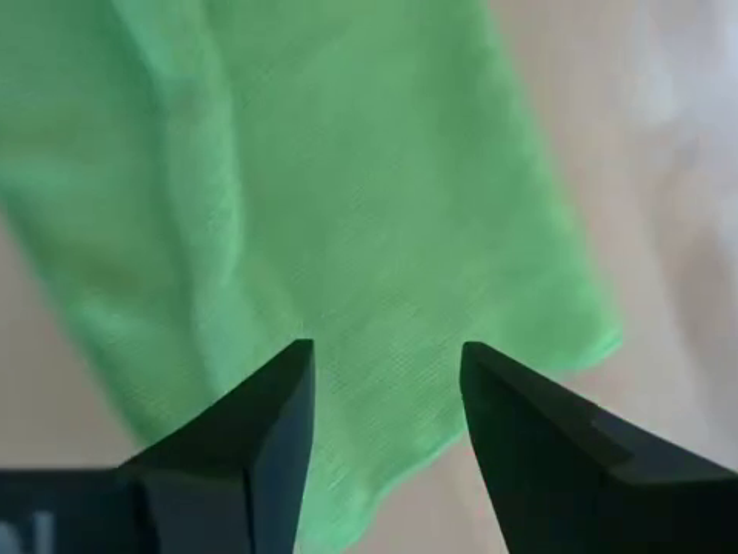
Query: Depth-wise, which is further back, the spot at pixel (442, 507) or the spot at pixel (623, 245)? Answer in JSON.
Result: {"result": "spot at pixel (623, 245)"}
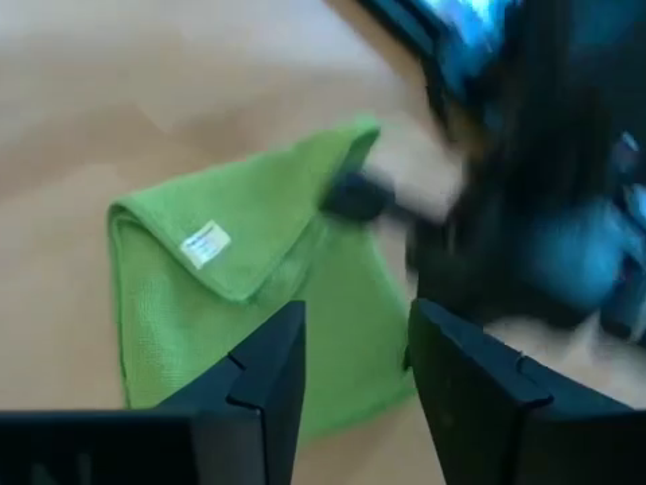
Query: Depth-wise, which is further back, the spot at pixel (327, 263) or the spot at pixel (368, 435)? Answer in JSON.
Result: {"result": "spot at pixel (327, 263)"}
